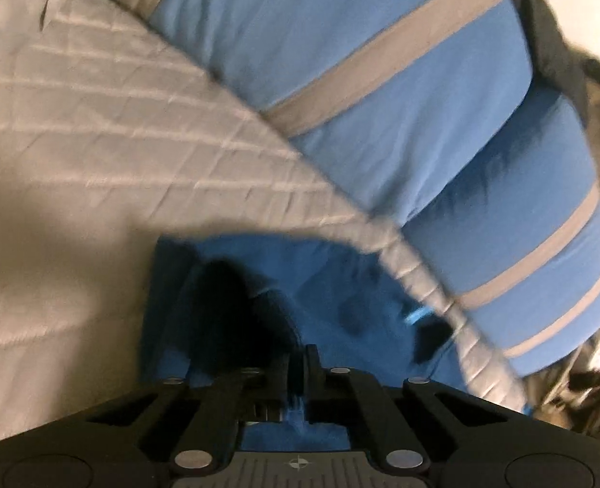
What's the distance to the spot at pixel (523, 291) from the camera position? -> ~47.9 cm
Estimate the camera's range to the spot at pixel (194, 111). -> ~27.9 cm
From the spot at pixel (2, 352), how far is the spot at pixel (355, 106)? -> ~32.4 cm
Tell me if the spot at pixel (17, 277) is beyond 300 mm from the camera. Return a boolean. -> False
